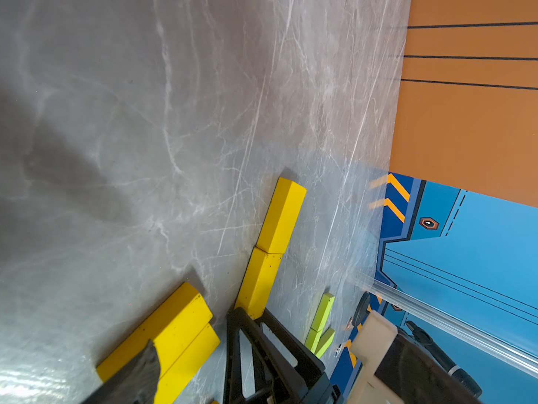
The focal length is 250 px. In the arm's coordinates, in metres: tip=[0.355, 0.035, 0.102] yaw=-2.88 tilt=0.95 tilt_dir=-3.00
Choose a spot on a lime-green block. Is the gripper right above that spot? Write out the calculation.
Lime-green block: pixel (328, 299)
Going straight down, the gripper lands at: (156, 263)
Offset right in the image: about 0.241 m
Offset up in the image: about -0.250 m
Image right, in the arm's axes = (cos(yaw), sin(yaw)) = (cos(-2.88), sin(-2.88)) = (-0.966, -0.259)
Image up, in the arm's axes = (-sin(yaw), cos(yaw)) = (0.259, -0.966)
Move = offset right * image right + offset up * image up = 0.241 * (-0.966, -0.259) + (-0.250) * (0.259, -0.966) = (-0.298, 0.179) m
New position = tip + move = (0.355, 0.035) + (-0.298, 0.179) = (0.057, 0.214) m
Distance to move = sqrt((-0.298)^2 + 0.179^2) = 0.348 m
Lined up (within 0.02 m)? 0.348 >= 0.02, so no
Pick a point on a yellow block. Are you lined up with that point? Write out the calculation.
Yellow block: pixel (286, 202)
Going straight down, the gripper lands at: (156, 263)
Offset right in the image: about 0.107 m
Offset up in the image: about -0.007 m, ignoring height (the point only appears above the landing spot because of the viewpoint)
Image right, in the arm's axes = (cos(yaw), sin(yaw)) = (cos(-2.88), sin(-2.88)) = (-0.966, -0.259)
Image up, in the arm's axes = (-sin(yaw), cos(yaw)) = (0.259, -0.966)
Move = offset right * image right + offset up * image up = 0.107 * (-0.966, -0.259) + (-0.007) * (0.259, -0.966) = (-0.105, -0.021) m
New position = tip + move = (0.355, 0.035) + (-0.105, -0.021) = (0.250, 0.014) m
Distance to move = sqrt((-0.105)^2 + (-0.021)^2) = 0.107 m
Lined up (within 0.02 m)? 0.107 >= 0.02, so no
